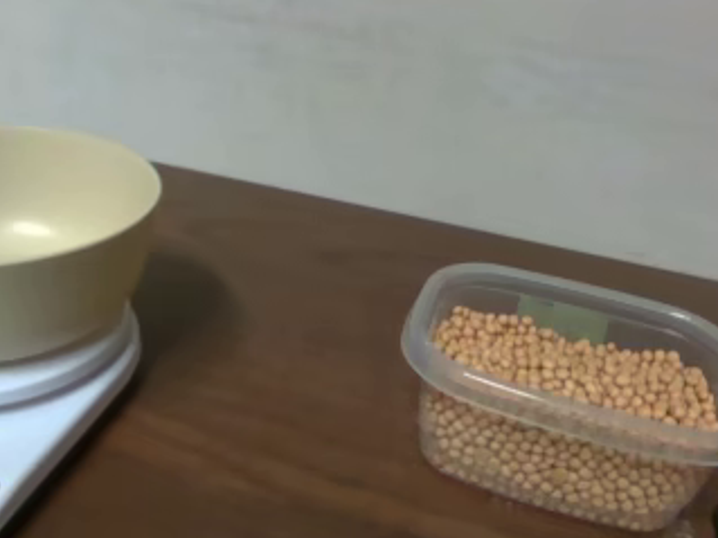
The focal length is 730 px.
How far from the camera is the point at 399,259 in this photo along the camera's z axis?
55.6cm

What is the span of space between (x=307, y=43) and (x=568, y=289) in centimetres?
31.7

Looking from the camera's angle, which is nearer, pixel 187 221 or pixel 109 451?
pixel 109 451

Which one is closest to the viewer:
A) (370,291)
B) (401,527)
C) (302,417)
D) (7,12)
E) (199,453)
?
(401,527)

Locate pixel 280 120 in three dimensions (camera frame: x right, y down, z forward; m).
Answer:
(-0.068, -0.126, 0.625)

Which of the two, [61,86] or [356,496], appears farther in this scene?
[61,86]

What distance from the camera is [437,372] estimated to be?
314mm

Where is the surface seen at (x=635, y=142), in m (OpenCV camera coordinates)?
(0.211, -0.096, 0.569)

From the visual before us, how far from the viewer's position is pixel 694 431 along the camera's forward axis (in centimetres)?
29.8

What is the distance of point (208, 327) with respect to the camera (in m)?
0.444

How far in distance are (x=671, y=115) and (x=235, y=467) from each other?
41.6 centimetres

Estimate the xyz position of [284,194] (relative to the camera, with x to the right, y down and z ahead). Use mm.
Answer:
(-65, -64, 638)

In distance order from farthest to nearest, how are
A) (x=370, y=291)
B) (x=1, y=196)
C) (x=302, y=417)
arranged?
(x=370, y=291) → (x=1, y=196) → (x=302, y=417)

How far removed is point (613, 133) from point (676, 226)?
0.092m

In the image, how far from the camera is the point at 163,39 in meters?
0.618

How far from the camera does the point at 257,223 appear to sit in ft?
1.904

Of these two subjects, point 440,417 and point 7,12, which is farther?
point 7,12

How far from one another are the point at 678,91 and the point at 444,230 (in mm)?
203

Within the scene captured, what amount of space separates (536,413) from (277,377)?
16.0 centimetres

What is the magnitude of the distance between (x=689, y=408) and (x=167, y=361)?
0.884 feet

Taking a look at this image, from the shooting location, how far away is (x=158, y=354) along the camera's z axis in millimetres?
411

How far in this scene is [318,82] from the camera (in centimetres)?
60.4

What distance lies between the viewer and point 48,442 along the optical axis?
0.308m
